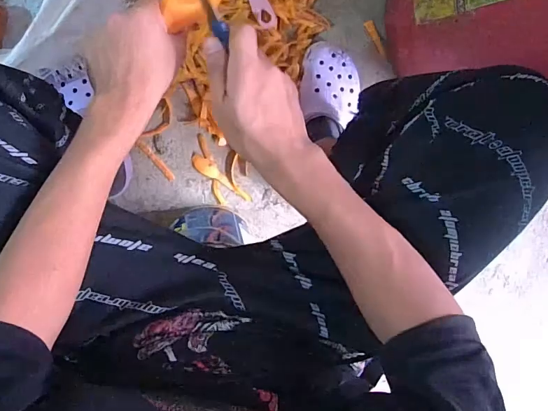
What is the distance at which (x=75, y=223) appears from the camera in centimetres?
28.9

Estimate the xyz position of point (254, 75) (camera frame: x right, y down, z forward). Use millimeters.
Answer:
(-13, -101, 326)

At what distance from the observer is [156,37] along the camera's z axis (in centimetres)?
32.6

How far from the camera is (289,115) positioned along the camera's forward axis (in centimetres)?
34.5

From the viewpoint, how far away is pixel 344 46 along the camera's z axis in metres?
0.685

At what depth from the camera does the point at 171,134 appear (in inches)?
26.68

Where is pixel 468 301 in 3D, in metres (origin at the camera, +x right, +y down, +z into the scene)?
(0.455, 0.223, 0.904)

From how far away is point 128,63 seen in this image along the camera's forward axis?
31.6 cm

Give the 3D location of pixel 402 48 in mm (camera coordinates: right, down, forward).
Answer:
(211, -233, 624)

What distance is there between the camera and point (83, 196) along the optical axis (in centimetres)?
29.4

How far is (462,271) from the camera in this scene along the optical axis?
35.9 cm

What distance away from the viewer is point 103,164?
30.5 cm
